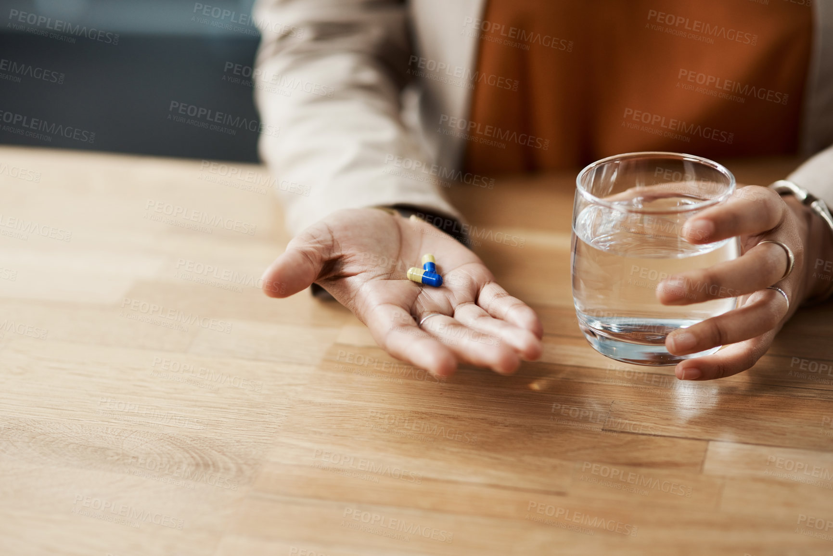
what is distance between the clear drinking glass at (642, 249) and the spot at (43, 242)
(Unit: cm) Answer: approximately 37.9 centimetres
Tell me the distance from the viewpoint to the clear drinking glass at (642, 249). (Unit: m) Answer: approximately 0.417 metres
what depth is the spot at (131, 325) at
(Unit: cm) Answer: approximately 49.9 centimetres
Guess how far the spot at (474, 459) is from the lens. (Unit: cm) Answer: approximately 40.0 centimetres
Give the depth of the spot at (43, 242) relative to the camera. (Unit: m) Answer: approximately 0.589 metres
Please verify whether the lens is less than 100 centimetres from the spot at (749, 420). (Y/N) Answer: Y
